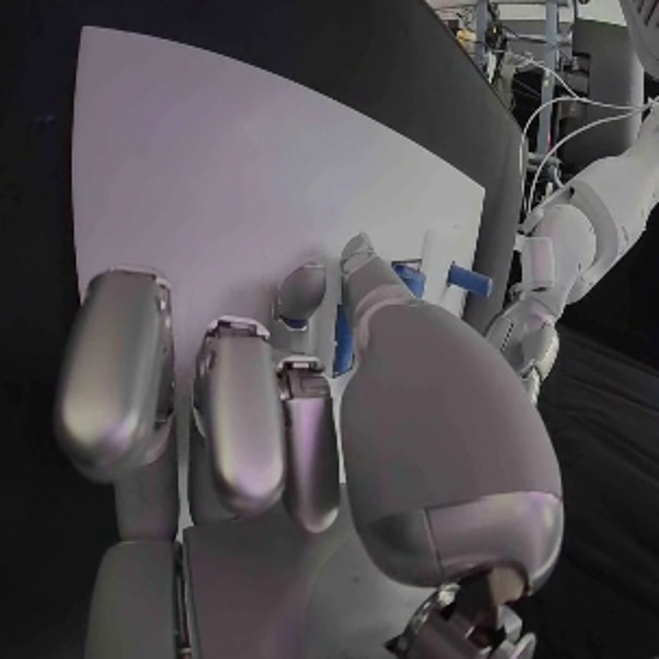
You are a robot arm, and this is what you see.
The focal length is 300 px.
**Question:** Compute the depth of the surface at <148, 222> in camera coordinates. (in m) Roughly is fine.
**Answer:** 0.09 metres

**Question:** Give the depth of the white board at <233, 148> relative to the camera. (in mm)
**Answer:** 111 millimetres

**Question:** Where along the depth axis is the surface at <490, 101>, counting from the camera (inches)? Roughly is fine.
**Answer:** 12 inches

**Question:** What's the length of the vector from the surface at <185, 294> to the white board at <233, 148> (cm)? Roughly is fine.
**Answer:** 5 centimetres

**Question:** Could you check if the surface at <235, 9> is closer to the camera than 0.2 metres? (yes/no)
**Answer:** yes

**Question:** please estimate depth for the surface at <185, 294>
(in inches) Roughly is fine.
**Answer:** 4 inches

